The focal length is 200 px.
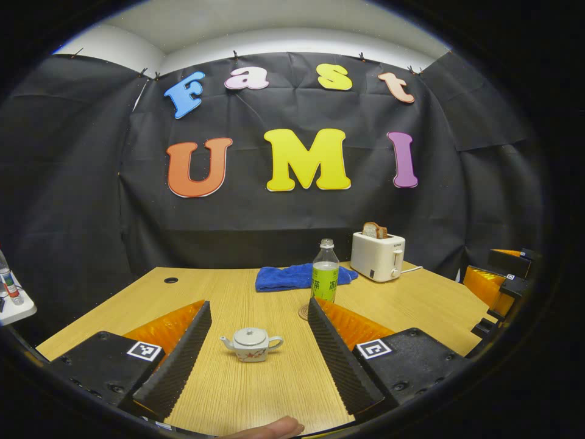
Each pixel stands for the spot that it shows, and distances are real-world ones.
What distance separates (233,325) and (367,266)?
0.473 meters

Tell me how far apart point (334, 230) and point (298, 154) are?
1.219 feet

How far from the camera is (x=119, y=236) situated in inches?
24.75

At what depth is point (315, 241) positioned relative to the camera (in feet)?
2.506

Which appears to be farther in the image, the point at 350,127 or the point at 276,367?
the point at 350,127

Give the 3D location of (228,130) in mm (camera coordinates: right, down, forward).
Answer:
(-265, -454, 753)

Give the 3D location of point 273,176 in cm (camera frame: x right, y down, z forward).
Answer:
(-7.2, -19.3, 75.2)

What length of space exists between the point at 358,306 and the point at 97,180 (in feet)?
3.661

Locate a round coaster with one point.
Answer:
(303, 313)

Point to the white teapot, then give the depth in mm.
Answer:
(251,344), 232 mm

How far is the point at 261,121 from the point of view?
0.750 m

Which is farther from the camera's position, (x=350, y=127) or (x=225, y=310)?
(x=350, y=127)

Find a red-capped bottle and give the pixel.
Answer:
(4, 274)

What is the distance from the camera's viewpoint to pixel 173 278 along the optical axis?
581 mm

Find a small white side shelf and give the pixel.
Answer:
(11,311)

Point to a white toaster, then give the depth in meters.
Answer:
(377,256), 0.572 meters

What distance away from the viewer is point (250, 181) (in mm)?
746

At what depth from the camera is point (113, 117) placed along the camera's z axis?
0.531m

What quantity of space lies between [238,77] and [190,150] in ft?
1.805

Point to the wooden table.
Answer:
(233, 396)

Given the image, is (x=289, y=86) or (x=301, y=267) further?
(x=289, y=86)

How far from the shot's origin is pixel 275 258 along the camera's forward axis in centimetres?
75.7

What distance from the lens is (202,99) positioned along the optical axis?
73.9 cm
